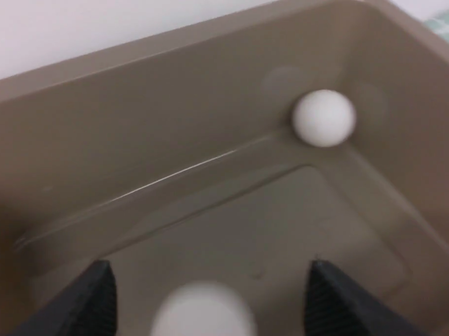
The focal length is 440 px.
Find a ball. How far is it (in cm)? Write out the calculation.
Position in the image: (324, 113)
Edge pixels: (292, 118), (355, 118)
Apparent size = 355 - 292 = 63 px
Real size ≈ 4.5 cm
Distance from the camera = focal length × real size / apparent size = 440 × 4.5 / 63 = 31.4 cm
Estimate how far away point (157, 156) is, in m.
0.282
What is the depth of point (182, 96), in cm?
25.8
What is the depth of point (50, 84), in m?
0.216
